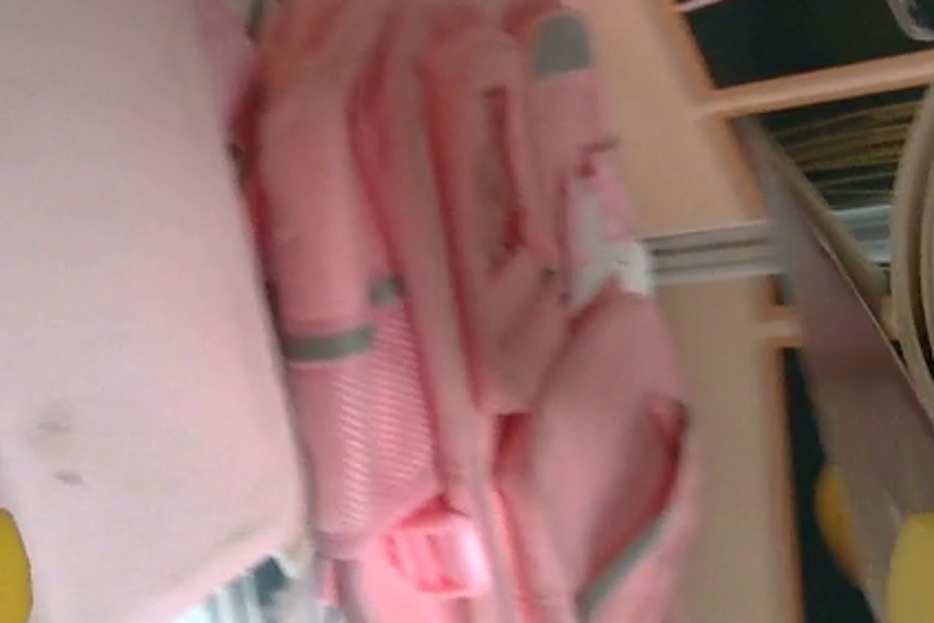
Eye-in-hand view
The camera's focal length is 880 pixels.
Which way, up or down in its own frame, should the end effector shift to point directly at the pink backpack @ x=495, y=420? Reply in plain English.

Move down.

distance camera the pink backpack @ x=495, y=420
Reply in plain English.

355 mm from the camera.

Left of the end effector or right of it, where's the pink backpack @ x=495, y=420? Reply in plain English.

Pretty sure it's right.

